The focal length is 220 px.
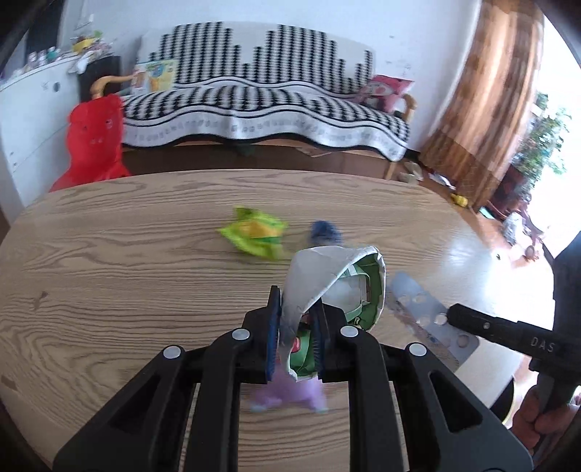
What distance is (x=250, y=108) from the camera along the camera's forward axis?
81.1 centimetres

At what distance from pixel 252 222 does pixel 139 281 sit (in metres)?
0.162

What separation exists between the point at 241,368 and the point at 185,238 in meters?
0.262

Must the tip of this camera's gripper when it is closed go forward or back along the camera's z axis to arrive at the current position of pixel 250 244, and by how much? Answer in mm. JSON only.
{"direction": "forward", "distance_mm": 125}

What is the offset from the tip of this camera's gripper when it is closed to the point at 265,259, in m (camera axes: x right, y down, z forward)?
(-0.034, -0.004, 0.156)

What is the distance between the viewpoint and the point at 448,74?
52.16 inches

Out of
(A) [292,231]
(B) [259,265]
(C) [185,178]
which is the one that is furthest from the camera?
(C) [185,178]

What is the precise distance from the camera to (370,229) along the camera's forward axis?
0.365 m

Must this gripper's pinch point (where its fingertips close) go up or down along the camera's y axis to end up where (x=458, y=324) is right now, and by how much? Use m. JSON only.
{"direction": "down", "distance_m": 0.037}

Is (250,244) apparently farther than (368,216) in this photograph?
No

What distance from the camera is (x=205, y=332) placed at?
0.672 feet

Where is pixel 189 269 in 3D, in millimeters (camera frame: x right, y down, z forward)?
(-127, 42, 254)

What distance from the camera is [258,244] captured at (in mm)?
256

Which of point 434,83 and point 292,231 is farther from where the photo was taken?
point 434,83

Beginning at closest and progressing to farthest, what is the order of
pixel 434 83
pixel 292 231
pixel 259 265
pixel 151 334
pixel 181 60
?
pixel 151 334 < pixel 259 265 < pixel 292 231 < pixel 181 60 < pixel 434 83

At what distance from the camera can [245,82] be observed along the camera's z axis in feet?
3.593

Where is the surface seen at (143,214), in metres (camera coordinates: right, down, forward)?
(-0.239, -0.034, 0.301)

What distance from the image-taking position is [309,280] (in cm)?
9.9

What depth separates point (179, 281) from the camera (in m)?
0.239

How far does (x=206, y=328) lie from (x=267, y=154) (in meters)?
1.346

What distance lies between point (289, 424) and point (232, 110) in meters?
0.971

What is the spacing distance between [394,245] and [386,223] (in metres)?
0.053

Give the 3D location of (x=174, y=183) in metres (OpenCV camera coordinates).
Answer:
(-0.217, -0.096, 0.366)

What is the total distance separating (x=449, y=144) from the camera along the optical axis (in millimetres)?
1660

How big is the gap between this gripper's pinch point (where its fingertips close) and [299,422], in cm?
14.2

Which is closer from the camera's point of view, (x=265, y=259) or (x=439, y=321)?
(x=439, y=321)

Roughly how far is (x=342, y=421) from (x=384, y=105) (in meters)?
1.317
